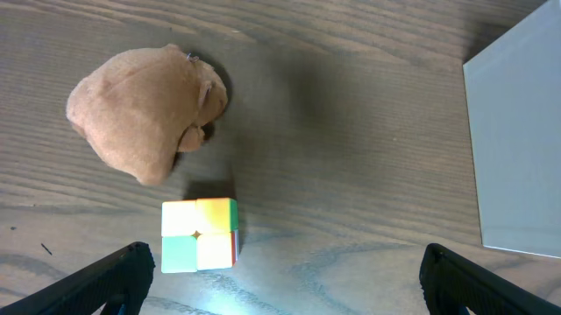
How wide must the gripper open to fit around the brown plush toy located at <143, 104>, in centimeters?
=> 9.8 centimeters
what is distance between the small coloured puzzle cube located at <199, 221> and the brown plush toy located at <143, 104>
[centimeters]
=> 8.9 centimeters
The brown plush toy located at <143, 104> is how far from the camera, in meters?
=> 0.186 meters
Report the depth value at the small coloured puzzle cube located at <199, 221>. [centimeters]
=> 20.3 centimeters
